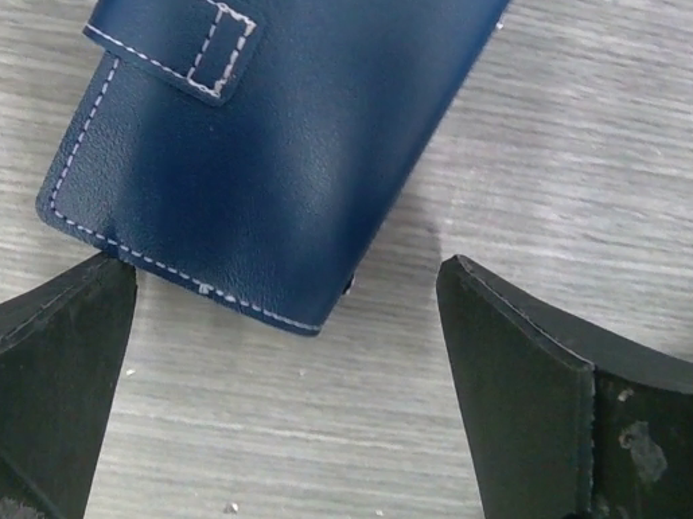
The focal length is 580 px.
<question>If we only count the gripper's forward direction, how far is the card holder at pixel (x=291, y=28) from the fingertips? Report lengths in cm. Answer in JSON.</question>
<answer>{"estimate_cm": 2}</answer>
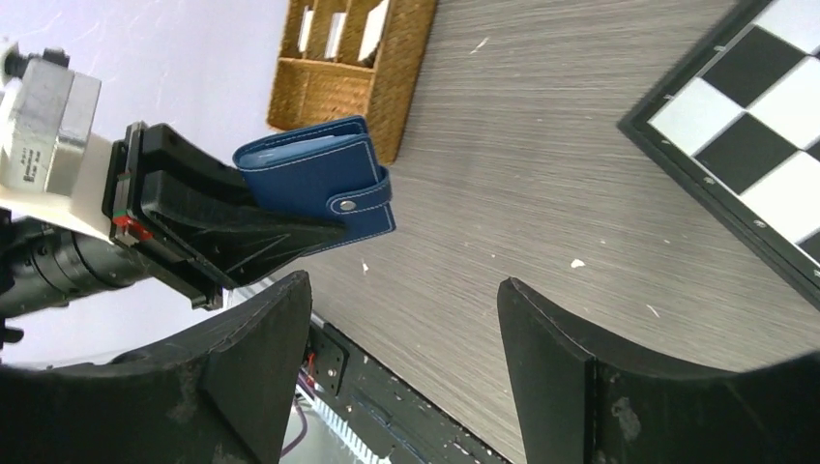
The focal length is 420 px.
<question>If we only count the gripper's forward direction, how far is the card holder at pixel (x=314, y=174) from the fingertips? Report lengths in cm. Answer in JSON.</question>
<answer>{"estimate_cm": 9}</answer>
